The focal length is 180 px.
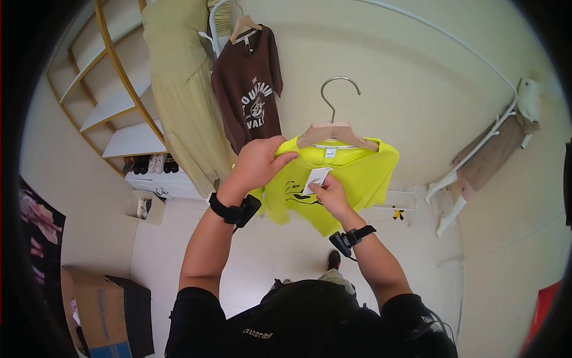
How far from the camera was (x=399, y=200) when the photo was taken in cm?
154.3

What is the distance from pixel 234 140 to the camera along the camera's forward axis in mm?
592

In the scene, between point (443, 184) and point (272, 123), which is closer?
point (272, 123)

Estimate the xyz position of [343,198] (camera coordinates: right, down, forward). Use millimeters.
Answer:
(108, 34, 430)

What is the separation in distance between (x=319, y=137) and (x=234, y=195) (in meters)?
0.17

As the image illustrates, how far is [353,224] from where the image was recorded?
1.326ft

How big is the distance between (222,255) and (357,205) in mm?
432

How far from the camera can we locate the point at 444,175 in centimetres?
133.4

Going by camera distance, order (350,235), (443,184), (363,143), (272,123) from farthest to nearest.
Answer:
(443,184), (272,123), (350,235), (363,143)

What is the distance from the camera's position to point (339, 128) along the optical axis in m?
0.28

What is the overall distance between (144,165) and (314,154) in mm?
1563

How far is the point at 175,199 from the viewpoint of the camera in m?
1.49

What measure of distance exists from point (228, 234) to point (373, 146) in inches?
12.95

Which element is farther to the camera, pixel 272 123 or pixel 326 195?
pixel 272 123

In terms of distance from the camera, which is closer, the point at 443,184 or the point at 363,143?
the point at 363,143

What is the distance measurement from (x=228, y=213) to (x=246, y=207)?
0.05 m

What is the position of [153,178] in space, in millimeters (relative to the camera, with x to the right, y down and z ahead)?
(-1208, -56, 1179)

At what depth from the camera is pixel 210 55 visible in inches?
21.68

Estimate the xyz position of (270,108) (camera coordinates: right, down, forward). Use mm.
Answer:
(-134, -358, 806)

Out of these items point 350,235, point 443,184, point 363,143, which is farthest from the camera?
point 443,184

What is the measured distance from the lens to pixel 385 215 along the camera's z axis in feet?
5.00

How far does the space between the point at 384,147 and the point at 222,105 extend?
18.31 inches

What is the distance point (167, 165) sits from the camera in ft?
3.95
